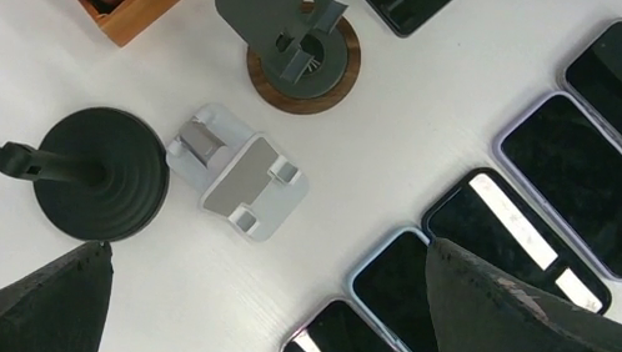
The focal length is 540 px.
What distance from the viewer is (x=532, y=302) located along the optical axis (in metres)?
0.10

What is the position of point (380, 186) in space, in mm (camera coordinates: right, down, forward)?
(56, 9, 445)

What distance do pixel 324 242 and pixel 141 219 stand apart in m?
0.15

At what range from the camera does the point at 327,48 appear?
0.44 metres

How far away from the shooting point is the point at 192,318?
436 mm

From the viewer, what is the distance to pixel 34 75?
1.453 feet

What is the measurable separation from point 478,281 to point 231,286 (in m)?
0.35

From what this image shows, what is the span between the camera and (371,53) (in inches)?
17.78

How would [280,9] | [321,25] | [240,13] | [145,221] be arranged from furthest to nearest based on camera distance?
[145,221] → [321,25] → [280,9] → [240,13]

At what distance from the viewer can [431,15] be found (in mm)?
447

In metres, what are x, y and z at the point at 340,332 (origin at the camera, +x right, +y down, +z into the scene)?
(0.023, 0.124, 0.430)

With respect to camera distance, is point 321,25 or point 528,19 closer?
point 321,25

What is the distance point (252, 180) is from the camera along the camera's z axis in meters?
0.39

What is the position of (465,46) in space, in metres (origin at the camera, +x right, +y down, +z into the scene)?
(0.126, -0.106, 0.454)

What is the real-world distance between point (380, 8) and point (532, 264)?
0.24 metres

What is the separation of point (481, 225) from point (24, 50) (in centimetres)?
40.6

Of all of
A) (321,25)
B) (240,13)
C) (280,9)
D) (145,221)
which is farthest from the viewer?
(145,221)

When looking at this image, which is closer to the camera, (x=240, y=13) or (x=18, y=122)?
(x=240, y=13)

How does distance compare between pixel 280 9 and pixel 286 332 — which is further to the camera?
pixel 286 332

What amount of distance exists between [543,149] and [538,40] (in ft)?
0.30

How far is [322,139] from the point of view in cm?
44.6

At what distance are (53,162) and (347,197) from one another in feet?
0.74

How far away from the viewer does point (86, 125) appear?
0.43 metres
